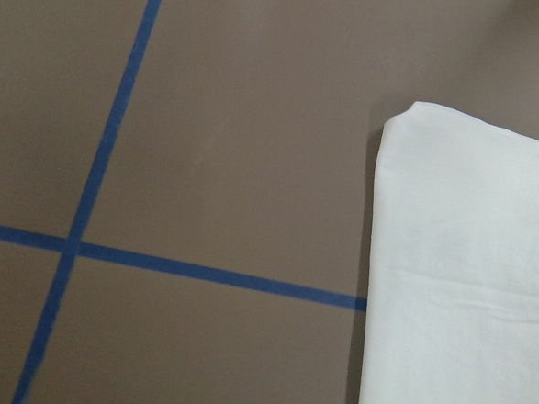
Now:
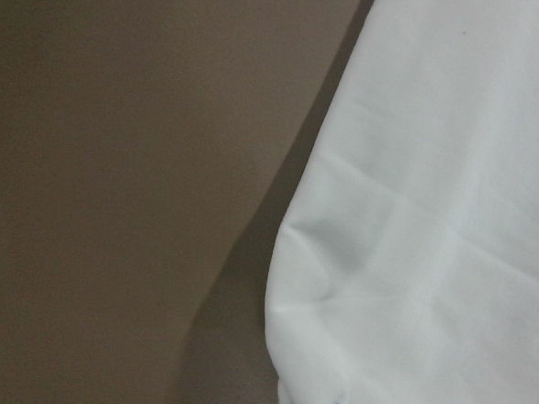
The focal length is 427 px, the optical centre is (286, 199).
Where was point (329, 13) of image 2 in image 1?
out of view
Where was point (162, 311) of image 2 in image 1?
out of view
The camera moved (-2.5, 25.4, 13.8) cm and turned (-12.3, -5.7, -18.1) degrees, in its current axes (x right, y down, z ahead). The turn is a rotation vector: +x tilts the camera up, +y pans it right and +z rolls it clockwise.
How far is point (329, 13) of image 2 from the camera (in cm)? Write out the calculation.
In image 1: out of view, so can't triangulate
Estimated depth ~ 18.5 cm
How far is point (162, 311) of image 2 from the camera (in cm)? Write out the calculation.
In image 1: out of view, so can't triangulate
Estimated depth ~ 17.8 cm
